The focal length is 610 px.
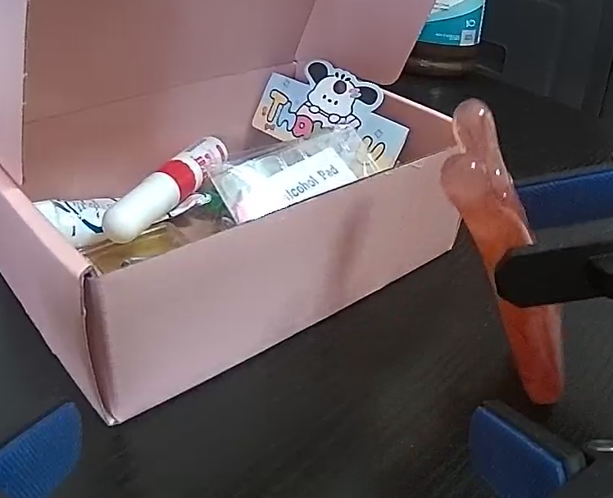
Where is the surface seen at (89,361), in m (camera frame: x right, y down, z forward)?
(-0.060, 0.031, 0.161)

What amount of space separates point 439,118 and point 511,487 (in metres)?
0.17

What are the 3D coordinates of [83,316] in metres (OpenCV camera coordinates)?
(-0.058, 0.018, 0.151)

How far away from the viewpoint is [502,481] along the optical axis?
0.400 feet

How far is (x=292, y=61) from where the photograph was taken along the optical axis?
0.30 metres

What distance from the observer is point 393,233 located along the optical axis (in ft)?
0.76

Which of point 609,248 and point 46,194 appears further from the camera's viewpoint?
point 46,194

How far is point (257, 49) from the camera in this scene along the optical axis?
28.1 centimetres

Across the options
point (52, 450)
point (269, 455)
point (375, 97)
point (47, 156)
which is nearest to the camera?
point (52, 450)

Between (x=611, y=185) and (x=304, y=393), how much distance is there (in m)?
0.12

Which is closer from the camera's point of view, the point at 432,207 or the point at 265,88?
the point at 432,207

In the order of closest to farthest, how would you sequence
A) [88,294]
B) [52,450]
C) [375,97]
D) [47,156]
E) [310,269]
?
[52,450], [88,294], [310,269], [47,156], [375,97]

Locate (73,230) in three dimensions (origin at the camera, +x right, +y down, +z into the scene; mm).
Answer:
(-89, -7, 223)

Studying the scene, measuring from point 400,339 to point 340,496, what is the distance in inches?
2.92

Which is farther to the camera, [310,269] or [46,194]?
[46,194]

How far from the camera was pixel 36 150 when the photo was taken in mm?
224

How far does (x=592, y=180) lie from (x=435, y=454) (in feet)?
0.34

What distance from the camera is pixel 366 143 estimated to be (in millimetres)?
270

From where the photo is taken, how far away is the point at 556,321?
0.592ft

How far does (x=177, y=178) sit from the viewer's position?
248 millimetres

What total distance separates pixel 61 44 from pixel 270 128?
0.12 metres

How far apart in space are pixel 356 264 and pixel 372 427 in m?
0.06

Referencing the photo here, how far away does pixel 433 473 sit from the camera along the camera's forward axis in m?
0.17
